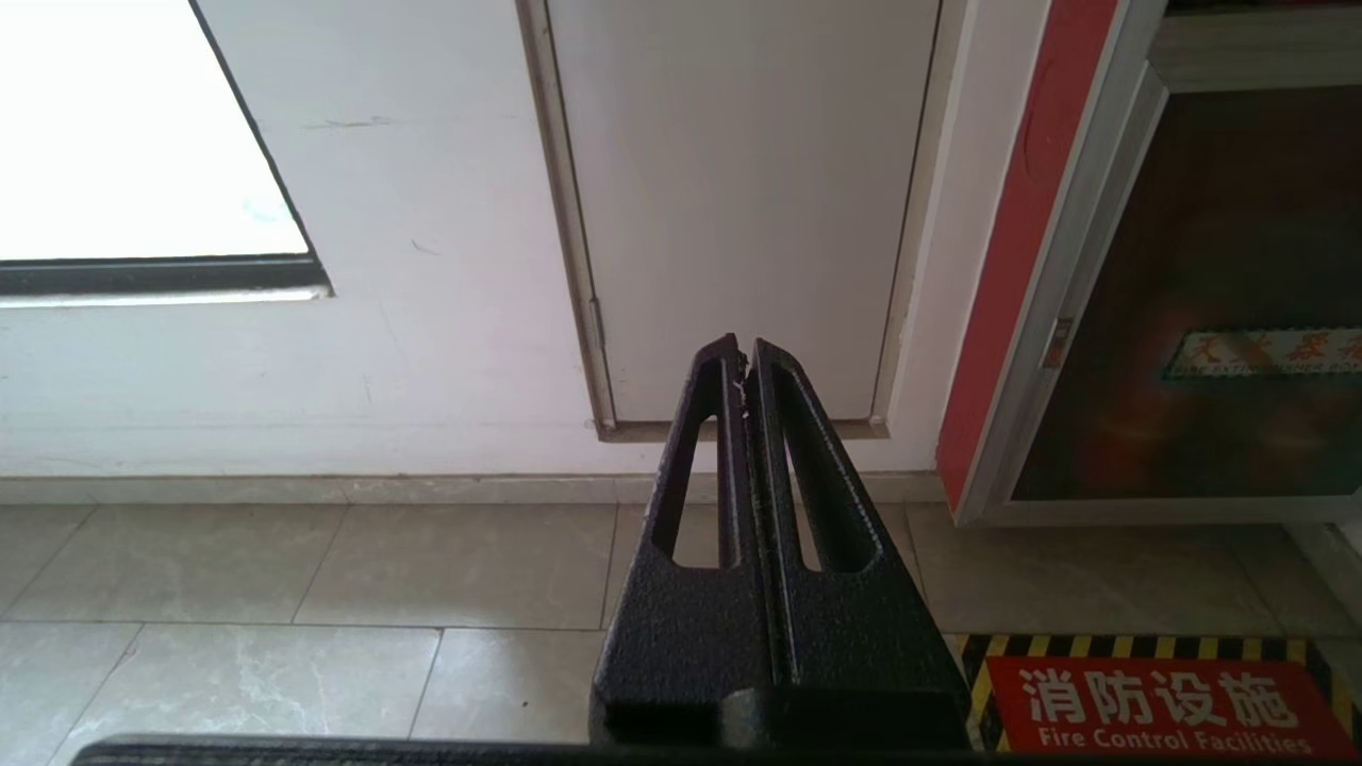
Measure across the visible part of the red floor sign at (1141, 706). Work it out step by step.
True span ~ 51.1 cm
Opposite edges: (997, 703), (1331, 712)
Apparent span = sqrt((1331 - 997)**2 + (712 - 703)**2) = 334 px
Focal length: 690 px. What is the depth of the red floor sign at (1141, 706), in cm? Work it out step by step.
Distance = focal length * true span / apparent span = 690 * 51.1 / 334 = 105.6 cm
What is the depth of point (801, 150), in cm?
100.6
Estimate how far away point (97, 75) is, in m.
1.026
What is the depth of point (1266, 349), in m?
0.939
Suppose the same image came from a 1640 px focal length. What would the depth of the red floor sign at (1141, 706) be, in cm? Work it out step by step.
Distance = focal length * true span / apparent span = 1640 * 51.1 / 334 = 250.9 cm
